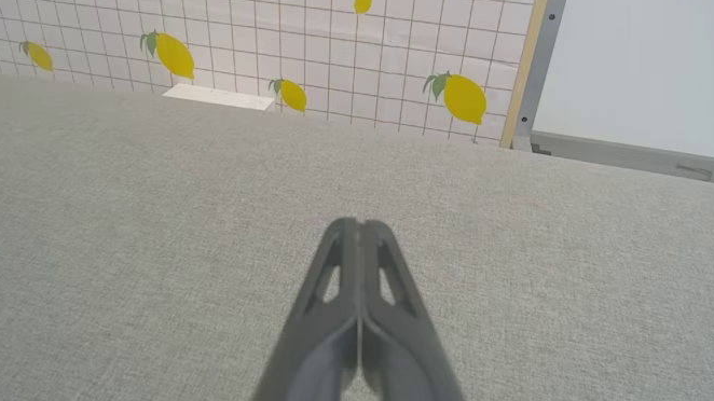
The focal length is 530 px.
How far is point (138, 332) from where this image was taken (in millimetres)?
285

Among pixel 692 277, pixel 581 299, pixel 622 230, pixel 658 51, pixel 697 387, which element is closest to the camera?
pixel 697 387

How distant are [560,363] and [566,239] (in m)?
0.12

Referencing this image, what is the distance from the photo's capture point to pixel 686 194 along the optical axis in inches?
18.08

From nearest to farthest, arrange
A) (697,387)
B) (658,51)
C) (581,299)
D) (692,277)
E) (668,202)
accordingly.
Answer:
(697,387), (581,299), (692,277), (668,202), (658,51)

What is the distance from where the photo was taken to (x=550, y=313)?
31.9 centimetres

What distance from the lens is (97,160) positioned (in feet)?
1.37

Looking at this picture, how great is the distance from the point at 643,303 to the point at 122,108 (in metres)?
0.47

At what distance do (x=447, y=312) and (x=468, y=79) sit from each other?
72.5cm

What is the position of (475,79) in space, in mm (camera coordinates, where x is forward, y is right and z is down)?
(959, 214, -220)

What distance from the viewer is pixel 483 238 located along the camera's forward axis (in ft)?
1.22

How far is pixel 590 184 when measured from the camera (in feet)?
1.49

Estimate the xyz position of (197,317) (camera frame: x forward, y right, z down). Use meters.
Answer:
(0.296, -0.088, 0.065)

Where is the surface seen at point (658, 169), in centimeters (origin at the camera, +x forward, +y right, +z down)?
(115.9, 65.1, -6.7)

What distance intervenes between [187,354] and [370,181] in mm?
201

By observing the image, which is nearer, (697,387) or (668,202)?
(697,387)

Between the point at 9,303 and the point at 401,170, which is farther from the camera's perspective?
the point at 401,170

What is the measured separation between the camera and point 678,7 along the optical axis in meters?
0.98

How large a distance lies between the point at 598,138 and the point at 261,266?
1.03 m

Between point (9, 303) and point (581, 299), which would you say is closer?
point (9, 303)

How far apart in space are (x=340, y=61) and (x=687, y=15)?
653mm

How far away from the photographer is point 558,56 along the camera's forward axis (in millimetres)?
1082

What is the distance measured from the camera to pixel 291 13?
966mm
